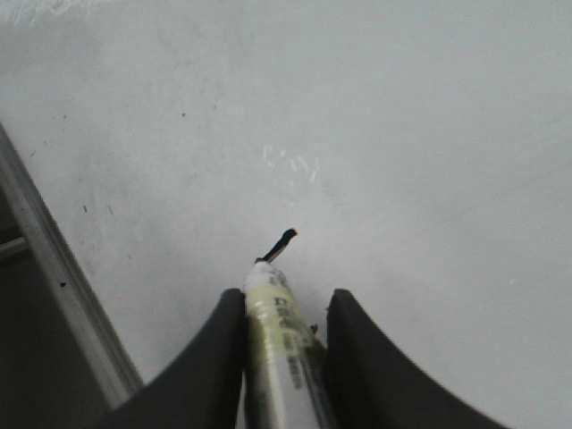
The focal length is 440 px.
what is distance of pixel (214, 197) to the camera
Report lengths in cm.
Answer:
The depth is 20.3 cm.
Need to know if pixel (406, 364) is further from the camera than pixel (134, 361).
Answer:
No.
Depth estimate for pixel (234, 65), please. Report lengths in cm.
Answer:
Around 20.5 cm.
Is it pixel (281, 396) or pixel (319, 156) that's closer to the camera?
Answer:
That would be pixel (281, 396).
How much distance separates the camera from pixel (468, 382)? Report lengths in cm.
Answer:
Depth: 13.9 cm.
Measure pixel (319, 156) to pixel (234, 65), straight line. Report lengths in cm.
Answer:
Around 6.5 cm, point to point.
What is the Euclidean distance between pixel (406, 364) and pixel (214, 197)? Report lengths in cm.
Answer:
Approximately 14.0 cm.
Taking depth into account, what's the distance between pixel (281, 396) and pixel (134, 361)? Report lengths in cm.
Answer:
Roughly 15.1 cm in a straight line.
